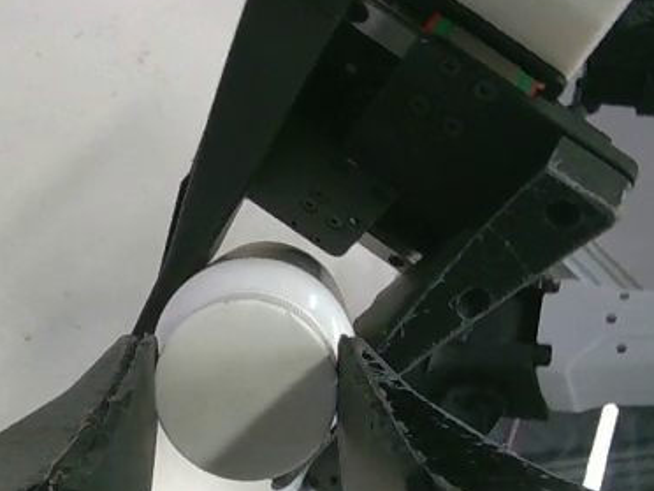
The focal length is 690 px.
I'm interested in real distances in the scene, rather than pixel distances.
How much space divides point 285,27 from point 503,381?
0.961ft

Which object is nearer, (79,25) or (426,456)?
(426,456)

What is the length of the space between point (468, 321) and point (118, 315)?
287 millimetres

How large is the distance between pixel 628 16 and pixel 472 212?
2.95 inches

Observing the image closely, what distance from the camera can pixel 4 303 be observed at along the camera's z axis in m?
0.381

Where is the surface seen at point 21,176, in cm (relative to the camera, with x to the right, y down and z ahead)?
(-19.1, -4.3, 41.5)

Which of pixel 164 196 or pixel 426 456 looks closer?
pixel 426 456

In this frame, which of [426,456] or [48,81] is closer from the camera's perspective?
[426,456]

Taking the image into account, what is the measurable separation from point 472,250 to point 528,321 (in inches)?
9.61

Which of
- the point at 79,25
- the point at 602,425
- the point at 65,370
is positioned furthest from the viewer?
the point at 602,425

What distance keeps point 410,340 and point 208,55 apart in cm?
41.1

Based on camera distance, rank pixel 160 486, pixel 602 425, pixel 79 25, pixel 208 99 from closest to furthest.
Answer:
pixel 160 486 → pixel 79 25 → pixel 208 99 → pixel 602 425

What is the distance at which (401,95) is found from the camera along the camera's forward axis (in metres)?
0.177

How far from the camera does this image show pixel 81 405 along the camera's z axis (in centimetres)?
9.9

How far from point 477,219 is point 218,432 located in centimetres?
8.3

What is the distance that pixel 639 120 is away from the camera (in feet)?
2.096

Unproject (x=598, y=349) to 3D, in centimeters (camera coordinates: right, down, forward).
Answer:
(14.3, 5.5, 38.0)

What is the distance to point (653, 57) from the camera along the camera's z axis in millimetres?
213

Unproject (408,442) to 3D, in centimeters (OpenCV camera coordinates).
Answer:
(1.0, 2.6, 9.0)

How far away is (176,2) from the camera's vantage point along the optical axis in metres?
0.543

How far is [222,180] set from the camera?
0.181 m

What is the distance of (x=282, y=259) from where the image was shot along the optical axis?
166mm

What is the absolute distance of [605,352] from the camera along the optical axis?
37.7 centimetres
